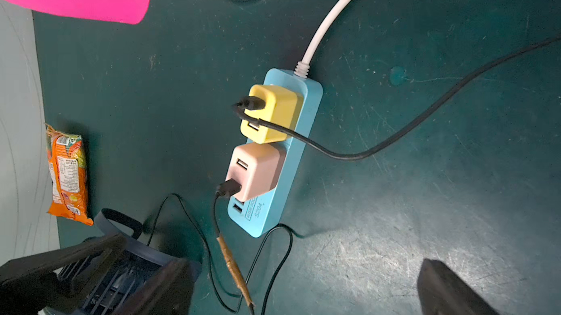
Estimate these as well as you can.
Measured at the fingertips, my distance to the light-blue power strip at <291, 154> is 6.9 inches.
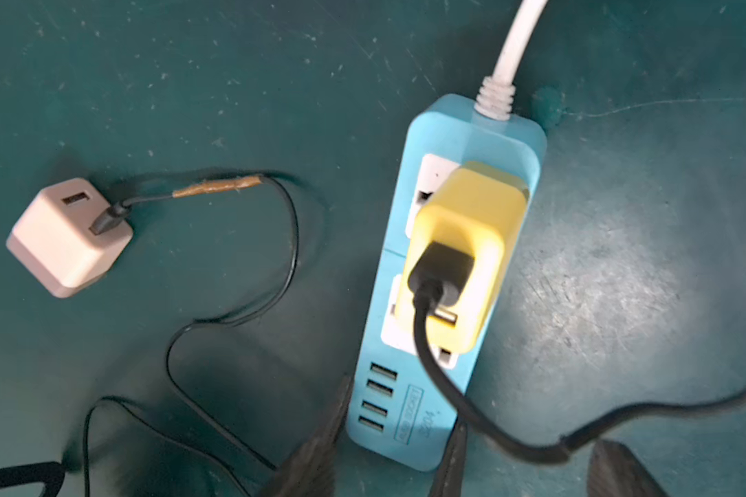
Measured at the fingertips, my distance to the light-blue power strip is 3.7 inches.
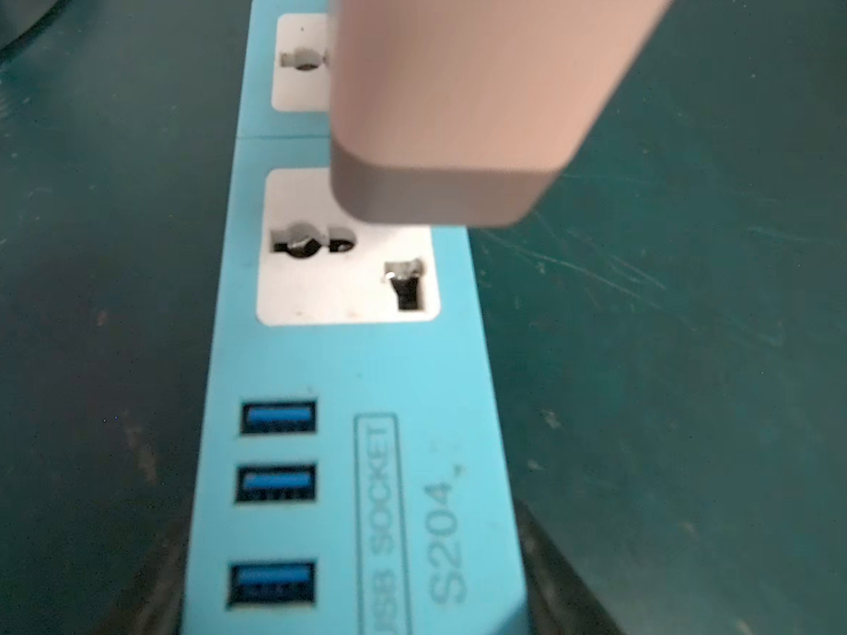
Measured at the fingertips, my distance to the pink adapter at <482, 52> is 3.4 inches.
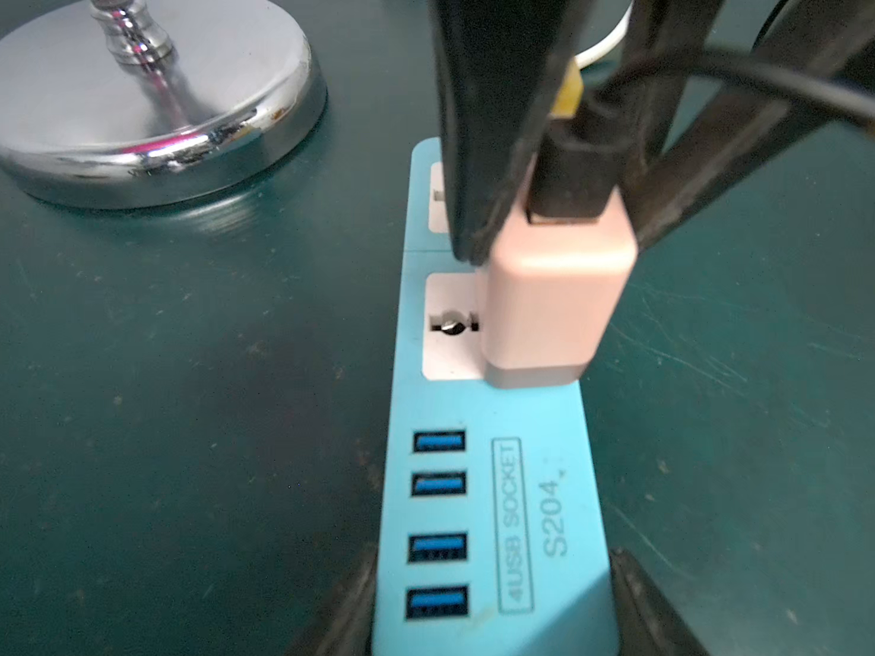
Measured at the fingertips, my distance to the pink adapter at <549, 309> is 2.4 inches.
